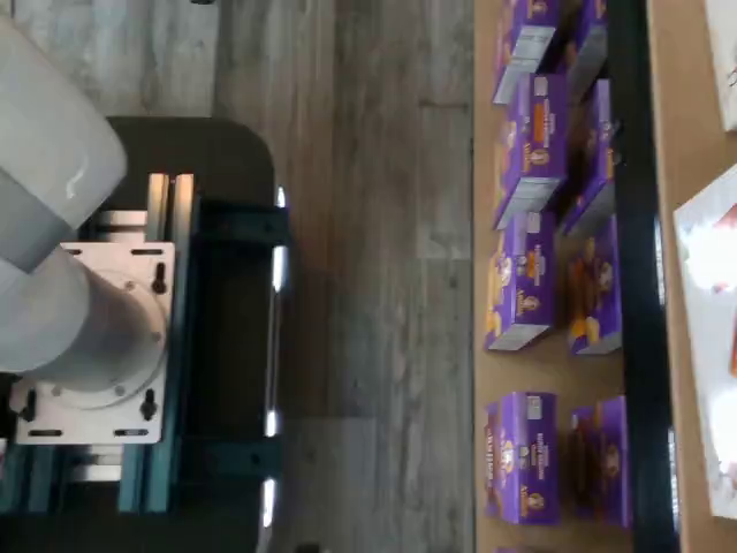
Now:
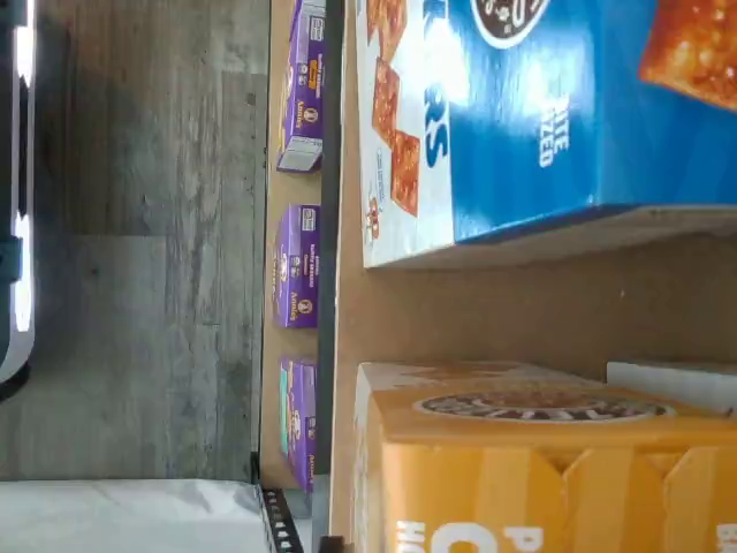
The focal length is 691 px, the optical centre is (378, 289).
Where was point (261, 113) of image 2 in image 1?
[464, 295]
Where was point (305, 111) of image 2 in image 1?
[525, 299]
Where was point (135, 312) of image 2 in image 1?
[347, 496]
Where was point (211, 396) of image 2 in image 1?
out of view
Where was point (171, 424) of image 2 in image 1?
out of view
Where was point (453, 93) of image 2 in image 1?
out of view
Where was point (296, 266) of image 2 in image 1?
[524, 457]
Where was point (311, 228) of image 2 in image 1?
[538, 416]
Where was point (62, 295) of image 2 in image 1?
[282, 478]
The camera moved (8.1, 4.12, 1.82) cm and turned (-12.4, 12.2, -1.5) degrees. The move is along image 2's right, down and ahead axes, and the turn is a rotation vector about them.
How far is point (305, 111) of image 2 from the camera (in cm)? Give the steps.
Match in image 1: (525, 299)
Lens distortion: small
Corrected for the turn = (525, 299) rotated by (12.4, -12.2, 1.5) degrees = (378, 150)
Parallax in x = 378 - 305 = 73 px
Pixels from centre = 378 - 378 = 0 px
Depth = (focal length * move right - pixels from centre * move ahead) / parallax = (691 * 8.1 - 0 * 1.82) / 73 = (5597.1 - 0) / 73 = 5597.1 / 73 = 76.7 cm
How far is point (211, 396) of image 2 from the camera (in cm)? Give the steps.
Match in image 1: out of view, so can't triangulate
Estimated depth ≈ 101.9 cm
